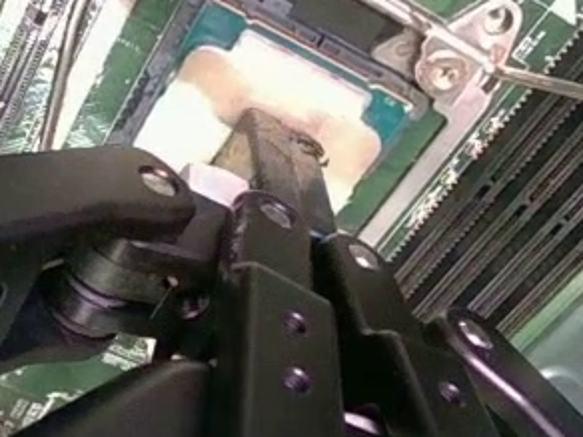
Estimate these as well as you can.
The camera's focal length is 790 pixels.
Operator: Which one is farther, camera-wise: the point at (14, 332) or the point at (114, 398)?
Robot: Farther: the point at (14, 332)
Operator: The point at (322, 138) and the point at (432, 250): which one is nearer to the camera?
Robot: The point at (322, 138), it seems.
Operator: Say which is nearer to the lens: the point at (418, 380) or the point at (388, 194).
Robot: The point at (418, 380) is nearer.
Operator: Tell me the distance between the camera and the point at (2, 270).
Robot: It's about 8.8 cm away.
